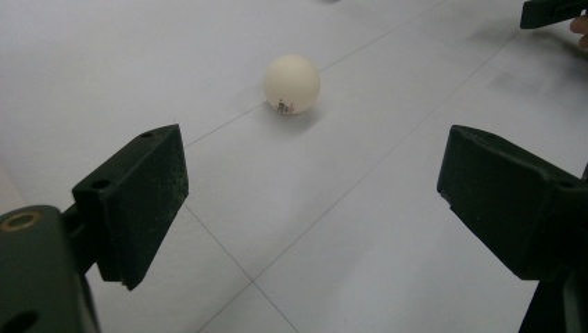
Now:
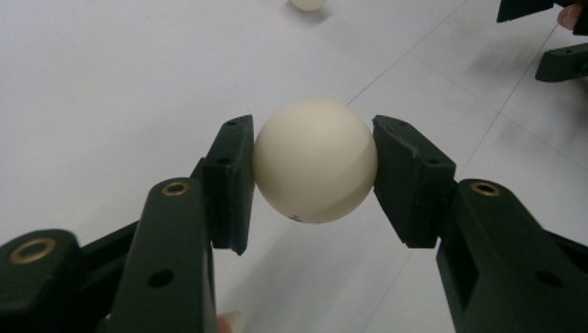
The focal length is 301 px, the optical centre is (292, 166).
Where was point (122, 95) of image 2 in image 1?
[189, 36]
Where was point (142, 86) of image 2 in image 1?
[203, 33]
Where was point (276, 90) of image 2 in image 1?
[301, 40]
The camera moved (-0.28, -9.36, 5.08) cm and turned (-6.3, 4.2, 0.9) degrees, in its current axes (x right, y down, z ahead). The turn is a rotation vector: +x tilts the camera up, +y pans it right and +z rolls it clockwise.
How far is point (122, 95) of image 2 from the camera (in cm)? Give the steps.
In image 1: (189, 36)
Lens distortion: small
Corrected for the turn = (189, 36) rotated by (6.3, -4.2, -0.9) degrees = (154, -8)
Disparity in y = -8 − 95 = -103 px
Pixels from centre = -8 − 166 = -174 px
Depth = (focal length × move down − pixels from centre × move ahead) / disparity = (301 × (-9.36) − (-174) × 5.08) / (-103) = (-2817.36 − (-883.92)) / (-103) = -1933.44 / (-103) = 18.8 cm
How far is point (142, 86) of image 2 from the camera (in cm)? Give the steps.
In image 1: (203, 33)
Lens distortion: small
Corrected for the turn = (203, 33) rotated by (6.3, -4.2, -0.9) degrees = (170, -11)
Disparity in y = -11 − 86 = -97 px
Pixels from centre = -11 − 166 = -177 px
Depth = (focal length × move down − pixels from centre × move ahead) / disparity = (301 × (-9.36) − (-177) × 5.08) / (-97) = (-2817.36 − (-899.16)) / (-97) = -1918.2 / (-97) = 19.8 cm
